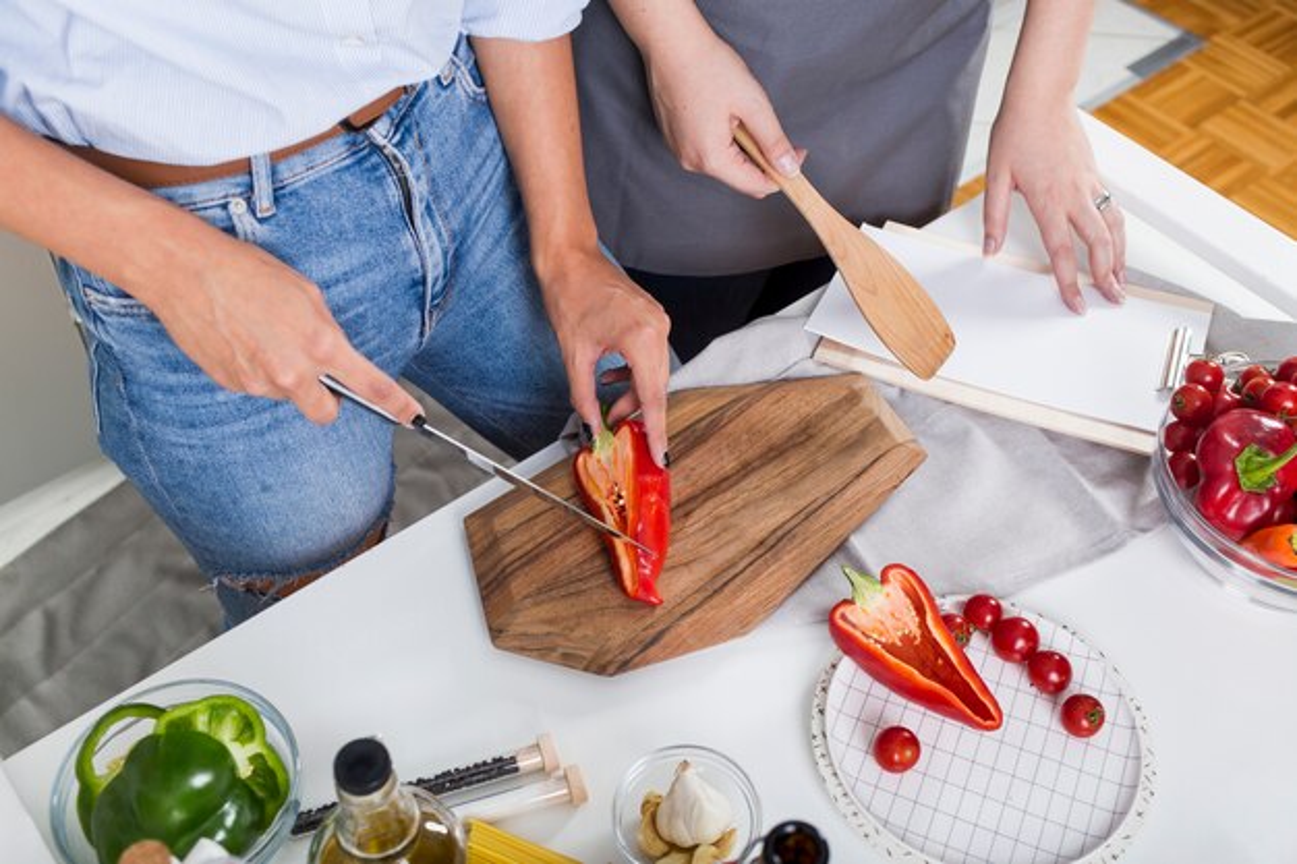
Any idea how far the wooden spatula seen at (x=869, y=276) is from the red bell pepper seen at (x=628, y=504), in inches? Around 10.4 in.
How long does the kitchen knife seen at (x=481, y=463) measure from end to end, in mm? Around 265 mm.
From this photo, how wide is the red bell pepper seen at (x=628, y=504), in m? Around 0.059 m.
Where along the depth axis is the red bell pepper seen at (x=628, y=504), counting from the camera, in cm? Around 143.3 cm.
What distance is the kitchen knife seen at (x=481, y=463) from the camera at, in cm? Around 138.5 cm.
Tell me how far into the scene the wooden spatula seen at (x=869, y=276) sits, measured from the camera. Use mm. Around 1517 mm.
